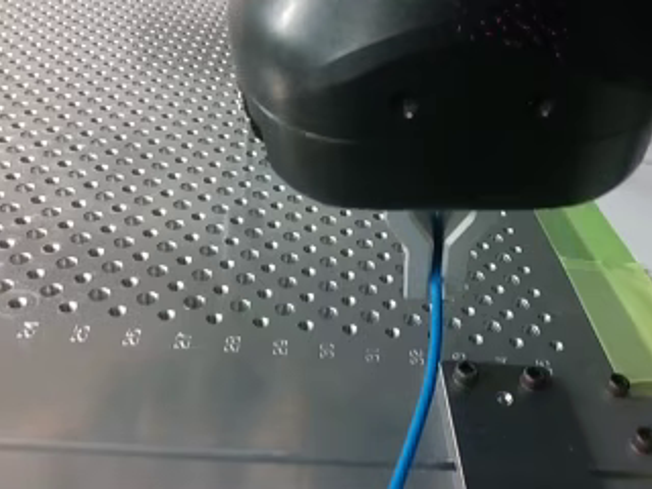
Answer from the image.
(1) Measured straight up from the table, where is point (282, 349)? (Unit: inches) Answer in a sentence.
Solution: Relative to the table, the height of point (282, 349) is 0.0 in.
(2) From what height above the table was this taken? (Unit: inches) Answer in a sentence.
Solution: The camera is 7.4 in above the table.
